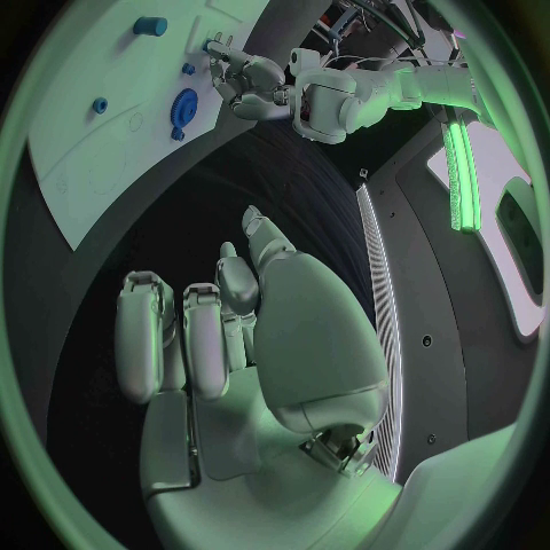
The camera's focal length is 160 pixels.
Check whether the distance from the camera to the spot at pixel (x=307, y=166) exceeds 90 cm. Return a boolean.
True
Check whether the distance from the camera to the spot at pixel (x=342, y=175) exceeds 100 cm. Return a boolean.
True
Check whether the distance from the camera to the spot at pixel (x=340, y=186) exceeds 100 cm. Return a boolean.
True
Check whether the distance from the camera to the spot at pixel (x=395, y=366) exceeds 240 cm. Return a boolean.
False
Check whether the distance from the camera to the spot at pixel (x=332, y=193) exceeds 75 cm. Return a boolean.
True
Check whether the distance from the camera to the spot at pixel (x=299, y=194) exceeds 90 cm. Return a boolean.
True
